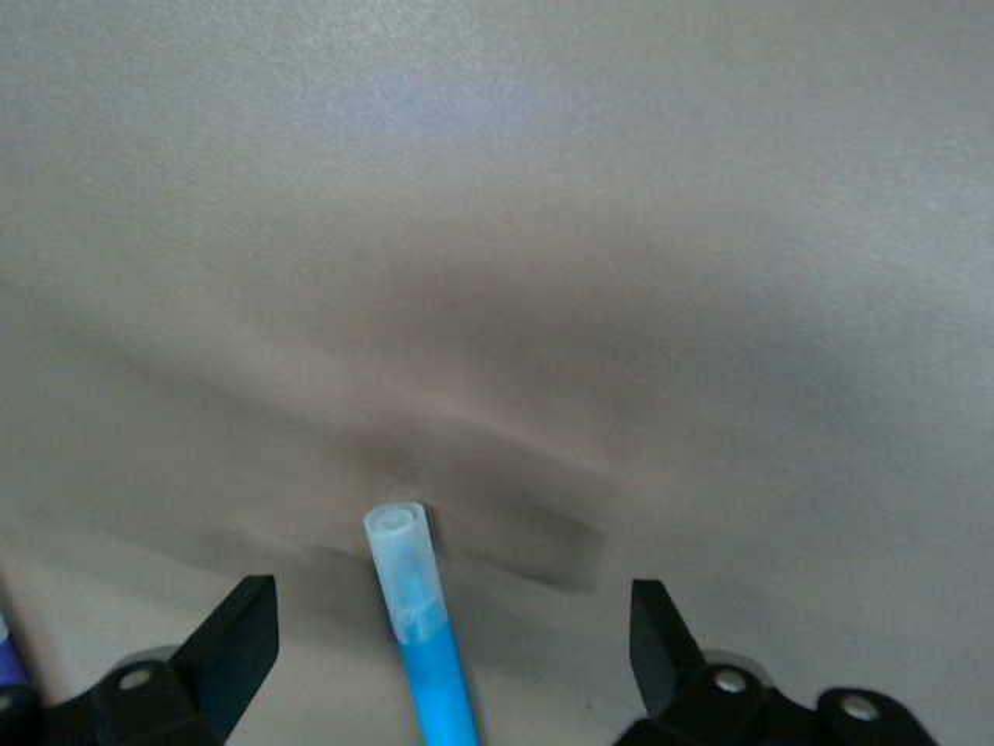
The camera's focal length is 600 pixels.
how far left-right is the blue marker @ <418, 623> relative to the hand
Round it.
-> 0.01 metres left
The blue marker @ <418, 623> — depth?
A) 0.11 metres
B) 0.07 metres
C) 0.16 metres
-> C
